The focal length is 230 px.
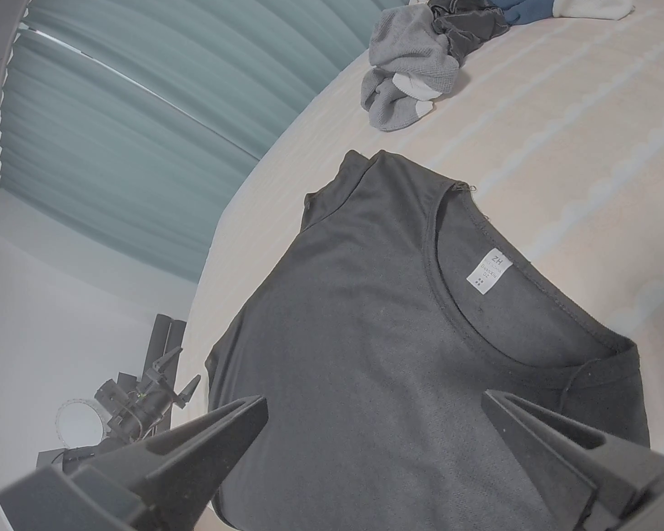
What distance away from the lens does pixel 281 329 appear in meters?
0.323

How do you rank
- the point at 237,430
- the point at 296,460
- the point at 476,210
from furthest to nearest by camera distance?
the point at 296,460 → the point at 476,210 → the point at 237,430

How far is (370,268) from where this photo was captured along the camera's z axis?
235 millimetres

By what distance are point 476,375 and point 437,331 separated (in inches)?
1.69

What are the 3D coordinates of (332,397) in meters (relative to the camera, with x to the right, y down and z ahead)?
(-0.003, 0.127, 0.209)

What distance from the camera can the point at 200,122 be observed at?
138.0cm

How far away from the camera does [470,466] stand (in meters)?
0.098

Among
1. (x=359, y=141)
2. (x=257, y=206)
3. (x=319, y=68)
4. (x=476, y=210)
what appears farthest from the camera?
(x=319, y=68)

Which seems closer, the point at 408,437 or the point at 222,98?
the point at 408,437

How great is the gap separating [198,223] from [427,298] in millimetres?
2313

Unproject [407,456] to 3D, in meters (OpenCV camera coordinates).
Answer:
(0.050, 0.137, 0.131)

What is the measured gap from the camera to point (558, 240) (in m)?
0.114

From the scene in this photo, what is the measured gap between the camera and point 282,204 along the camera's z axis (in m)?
0.576

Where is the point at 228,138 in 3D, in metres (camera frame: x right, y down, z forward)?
(-0.735, -0.870, 1.490)

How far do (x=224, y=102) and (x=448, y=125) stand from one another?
160.8 centimetres

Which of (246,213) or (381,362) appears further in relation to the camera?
(246,213)

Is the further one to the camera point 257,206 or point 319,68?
point 319,68

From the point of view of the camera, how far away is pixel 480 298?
0.472 ft

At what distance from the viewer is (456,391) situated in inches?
5.04

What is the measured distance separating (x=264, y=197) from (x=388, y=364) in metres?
0.699

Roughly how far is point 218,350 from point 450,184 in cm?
53.4

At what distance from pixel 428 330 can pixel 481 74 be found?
0.348 metres

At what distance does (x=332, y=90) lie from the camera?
875 millimetres
